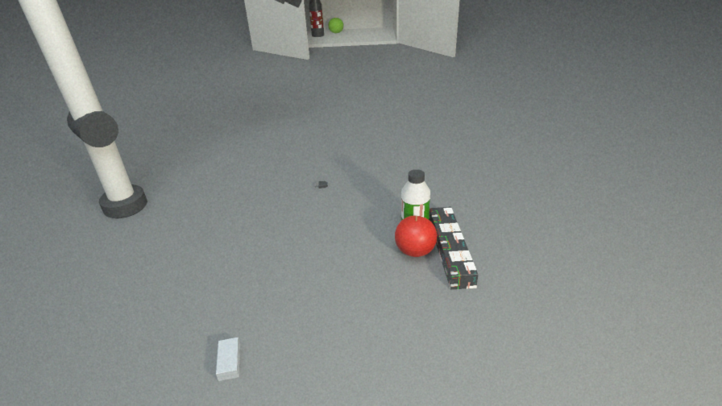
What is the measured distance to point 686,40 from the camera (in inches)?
73.52

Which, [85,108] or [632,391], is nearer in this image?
[632,391]

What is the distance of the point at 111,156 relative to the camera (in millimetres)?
897

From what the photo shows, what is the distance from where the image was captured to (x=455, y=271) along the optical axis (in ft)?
2.390

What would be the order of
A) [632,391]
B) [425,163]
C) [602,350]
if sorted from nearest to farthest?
[632,391] < [602,350] < [425,163]

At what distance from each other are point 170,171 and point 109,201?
0.643 feet

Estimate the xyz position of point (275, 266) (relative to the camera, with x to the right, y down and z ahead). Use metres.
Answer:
(-0.154, 0.114, 0.805)

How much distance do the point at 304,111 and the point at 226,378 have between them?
0.945 meters

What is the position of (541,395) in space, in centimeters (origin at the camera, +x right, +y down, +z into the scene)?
(23.4, 24.8, 57.8)

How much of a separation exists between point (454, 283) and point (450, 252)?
6.0 cm

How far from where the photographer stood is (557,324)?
67.2cm

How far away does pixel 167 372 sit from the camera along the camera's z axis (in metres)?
0.629

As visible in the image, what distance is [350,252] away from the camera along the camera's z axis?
828 mm

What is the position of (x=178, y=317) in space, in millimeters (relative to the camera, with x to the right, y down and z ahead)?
(-291, 183, 712)

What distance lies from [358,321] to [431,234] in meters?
0.199

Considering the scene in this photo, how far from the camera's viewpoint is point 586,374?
0.600 m

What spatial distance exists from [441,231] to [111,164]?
0.669m

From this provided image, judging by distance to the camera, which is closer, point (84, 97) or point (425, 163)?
point (84, 97)

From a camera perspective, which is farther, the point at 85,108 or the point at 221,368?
the point at 85,108

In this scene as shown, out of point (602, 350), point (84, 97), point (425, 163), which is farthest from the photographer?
point (425, 163)

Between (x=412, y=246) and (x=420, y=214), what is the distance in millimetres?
82

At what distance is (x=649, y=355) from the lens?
620mm

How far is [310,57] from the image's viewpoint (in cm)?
188.4
